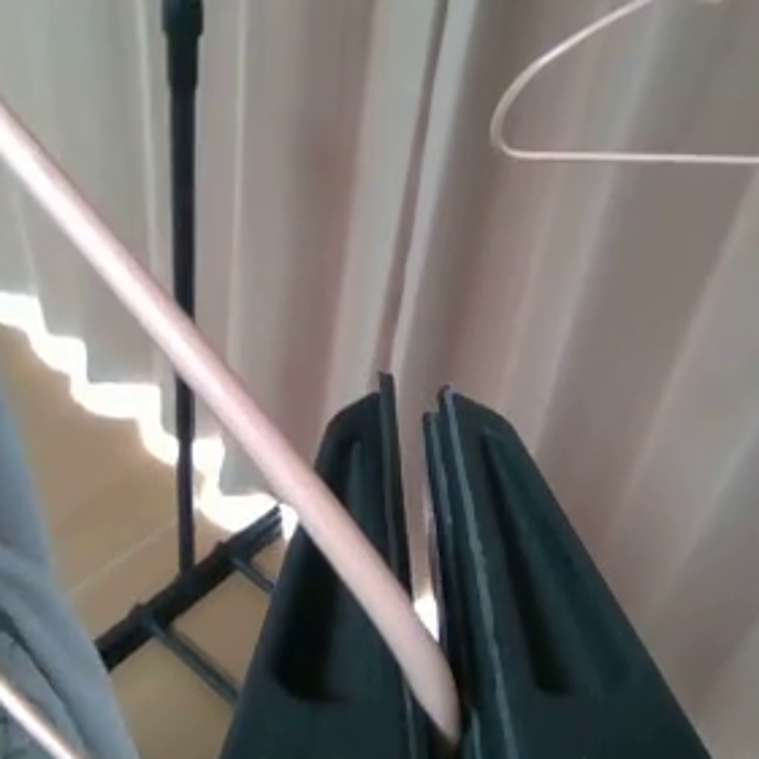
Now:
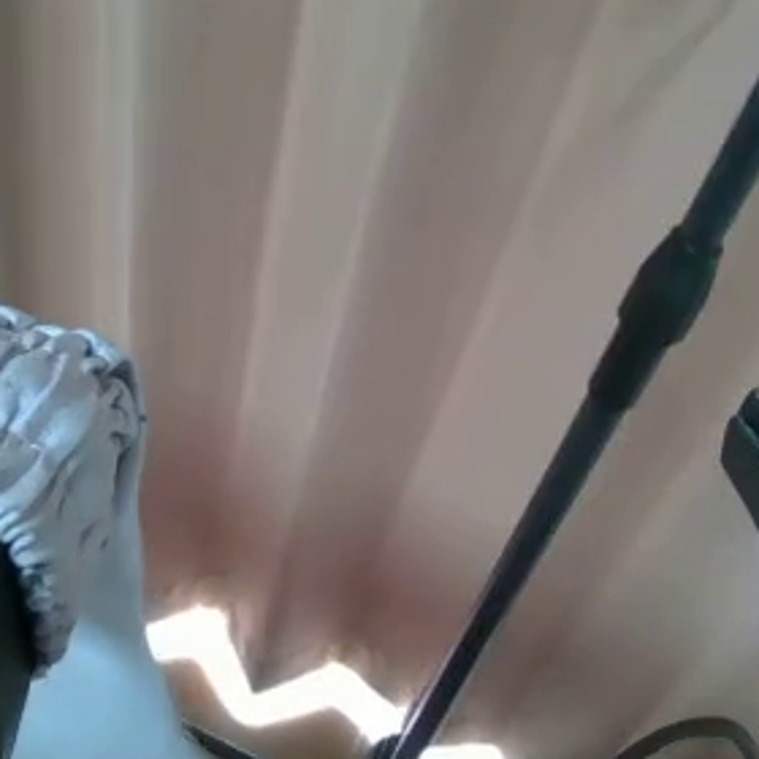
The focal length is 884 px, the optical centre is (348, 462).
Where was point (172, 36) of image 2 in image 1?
[662, 196]
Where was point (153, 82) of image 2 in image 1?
[634, 230]
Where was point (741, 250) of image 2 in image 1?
out of view
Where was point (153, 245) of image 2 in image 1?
[597, 361]
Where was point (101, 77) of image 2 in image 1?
[587, 222]
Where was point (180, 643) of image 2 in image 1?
hidden
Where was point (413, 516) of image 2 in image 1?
out of view
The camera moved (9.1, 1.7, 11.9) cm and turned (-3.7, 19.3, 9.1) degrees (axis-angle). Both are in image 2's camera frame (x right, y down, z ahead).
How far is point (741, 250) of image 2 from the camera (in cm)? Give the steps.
Match in image 1: out of view, so can't triangulate
Depth ≈ 59.8 cm
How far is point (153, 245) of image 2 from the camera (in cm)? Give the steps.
Match in image 1: (597, 361)
Lens distortion: small
Corrected for the turn = (597, 361) rotated by (3.7, -19.3, -9.1) degrees = (272, 293)
Parallax in x = 272 − 153 = 119 px
Pixels from centre = 272 − 348 = -76 px
Depth = (focal length × move right − pixels from centre × move ahead) / parallax = (884 × 9.1 − (-76) × 11.9) / 119 = (8044.4 − (-904.4)) / 119 = 8948.8 / 119 = 75.2 cm
